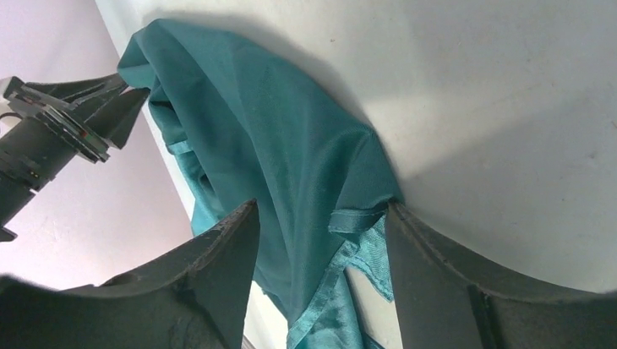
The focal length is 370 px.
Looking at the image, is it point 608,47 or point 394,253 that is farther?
point 394,253

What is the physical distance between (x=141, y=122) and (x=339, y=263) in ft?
2.09

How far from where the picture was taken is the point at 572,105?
79 mm

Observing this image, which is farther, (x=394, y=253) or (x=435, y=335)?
(x=394, y=253)

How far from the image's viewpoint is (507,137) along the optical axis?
0.10 m

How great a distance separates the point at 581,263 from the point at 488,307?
0.06 m

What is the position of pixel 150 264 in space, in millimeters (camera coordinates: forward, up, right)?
(90, -22, -38)

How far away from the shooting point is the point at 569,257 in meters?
0.09

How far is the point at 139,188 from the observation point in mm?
705

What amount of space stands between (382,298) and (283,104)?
0.11m

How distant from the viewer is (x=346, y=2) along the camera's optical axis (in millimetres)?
127

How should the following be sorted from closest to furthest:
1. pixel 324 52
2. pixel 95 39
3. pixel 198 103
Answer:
pixel 324 52, pixel 198 103, pixel 95 39

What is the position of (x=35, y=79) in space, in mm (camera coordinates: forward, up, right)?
(616, 157, -452)

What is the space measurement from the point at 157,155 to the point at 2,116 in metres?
0.30

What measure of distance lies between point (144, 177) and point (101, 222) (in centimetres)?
10.8

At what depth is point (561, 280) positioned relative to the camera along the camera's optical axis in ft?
0.32

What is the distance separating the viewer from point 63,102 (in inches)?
14.24

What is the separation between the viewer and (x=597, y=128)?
3.02 inches

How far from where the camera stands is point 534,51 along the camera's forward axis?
0.08 meters

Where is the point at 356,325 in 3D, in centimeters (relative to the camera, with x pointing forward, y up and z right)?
(21.7, -9.0, 2.9)

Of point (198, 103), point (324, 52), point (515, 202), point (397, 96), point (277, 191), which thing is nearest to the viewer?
point (515, 202)

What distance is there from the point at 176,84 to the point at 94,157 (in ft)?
0.62

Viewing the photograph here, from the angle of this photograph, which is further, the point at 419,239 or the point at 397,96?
the point at 397,96
